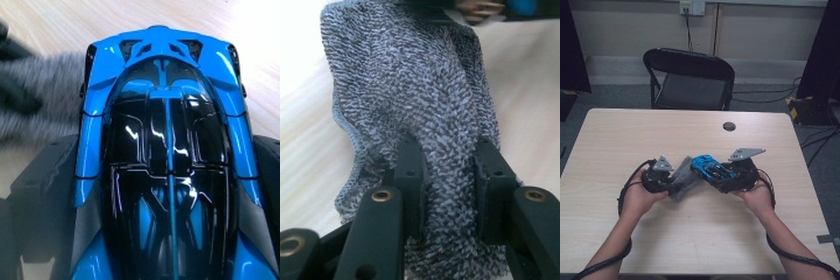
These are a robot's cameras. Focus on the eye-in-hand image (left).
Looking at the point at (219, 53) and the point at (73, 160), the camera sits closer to the point at (73, 160).
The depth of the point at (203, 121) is 8.1 cm.
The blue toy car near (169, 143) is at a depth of 7.7 cm.
